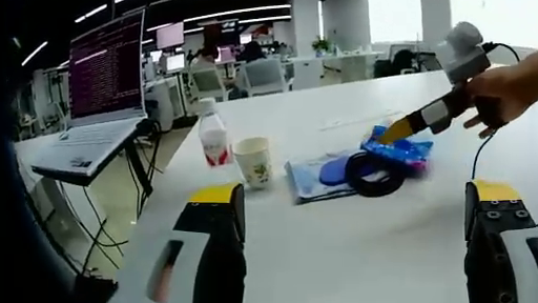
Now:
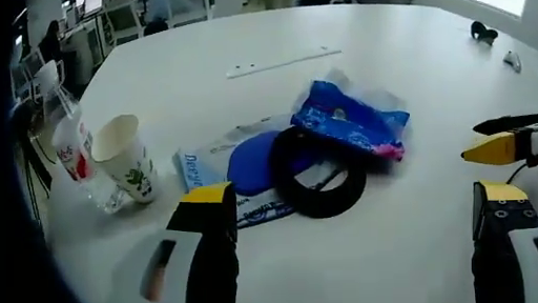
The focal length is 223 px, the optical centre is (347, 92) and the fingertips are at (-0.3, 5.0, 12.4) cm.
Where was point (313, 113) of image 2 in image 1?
[373, 143]
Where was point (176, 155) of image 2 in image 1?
[286, 164]
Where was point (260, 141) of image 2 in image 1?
[340, 160]
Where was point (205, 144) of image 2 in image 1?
[305, 161]
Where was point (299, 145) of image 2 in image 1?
[364, 161]
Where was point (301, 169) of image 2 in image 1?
[365, 174]
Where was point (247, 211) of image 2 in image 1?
[329, 191]
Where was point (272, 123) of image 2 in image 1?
[349, 152]
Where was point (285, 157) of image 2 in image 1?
[355, 167]
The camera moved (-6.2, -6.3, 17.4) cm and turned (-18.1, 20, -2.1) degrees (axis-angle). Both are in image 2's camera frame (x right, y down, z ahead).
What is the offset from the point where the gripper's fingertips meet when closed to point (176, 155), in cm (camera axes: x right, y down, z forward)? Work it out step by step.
Match in image 1: (286, 164)
Lens distortion: too large to triangulate
Depth ≈ 19.2 cm
Right of the camera ≈ -19.8 cm
Down from the camera ≈ 7.2 cm
Offset = (right, down, depth) − fingertips = (-19.8, 7.2, 19.2) − (-0.3, 5.0, 12.4) = (-19.5, 2.2, 6.8) cm
Between the fingers? no
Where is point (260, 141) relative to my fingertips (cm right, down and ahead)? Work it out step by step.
Match in image 1: (340, 160)
Lens distortion: small
Corrected for the turn = (340, 160) rotated by (18.1, -20, 2.1) degrees = (258, 87)
Disparity in y = 87 − 141 = -54 px
Pixels from centre = 87 − 92 = -5 px
Depth = (focal length × move down − pixels from centre × move ahead) ÷ disparity = (223 × (-6.3) − (-5) × 17.4) ÷ (-54) = (-1404.9 − (-87)) ÷ (-54) = -1317.9 ÷ (-54) = 24.4 cm
Right of the camera ≈ -10.3 cm
Down from the camera ≈ 5.8 cm
Offset = (right, down, depth) − fingertips = (-10.3, 5.8, 24.4) − (-0.3, 5.0, 12.4) = (-10.0, 0.8, 12.0) cm
Between the fingers? no
